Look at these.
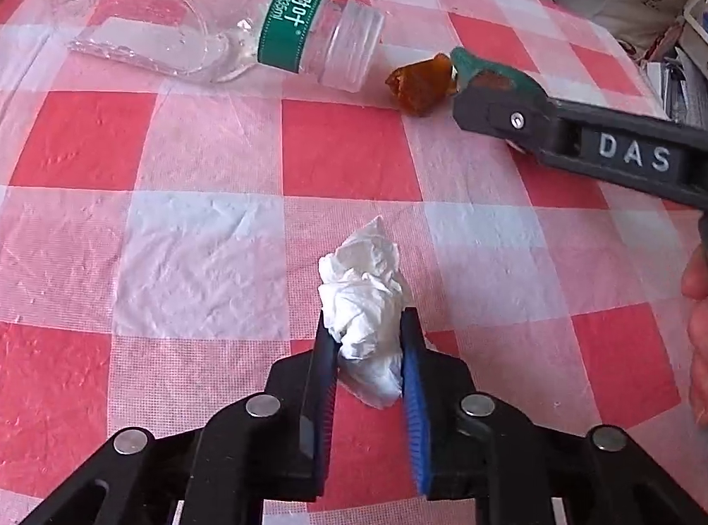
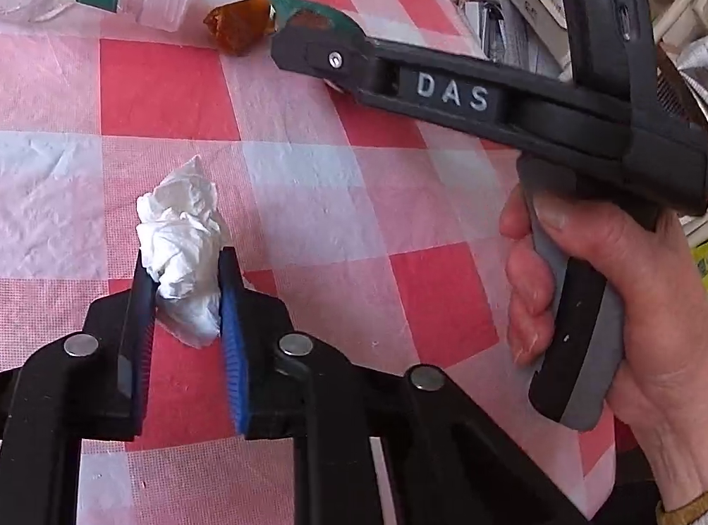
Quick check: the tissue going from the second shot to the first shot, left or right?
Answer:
right
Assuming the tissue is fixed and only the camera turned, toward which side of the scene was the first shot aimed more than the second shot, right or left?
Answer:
left
